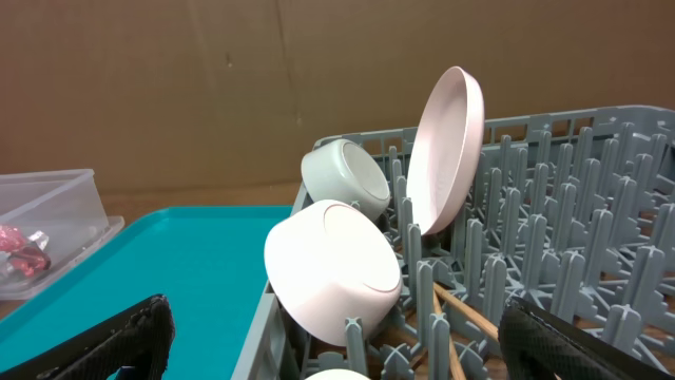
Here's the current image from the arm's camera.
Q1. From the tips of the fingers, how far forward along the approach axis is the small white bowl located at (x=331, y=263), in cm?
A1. Approximately 11.8 cm

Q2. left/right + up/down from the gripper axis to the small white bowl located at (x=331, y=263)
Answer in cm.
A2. 0.3 cm to the left; 7.1 cm down

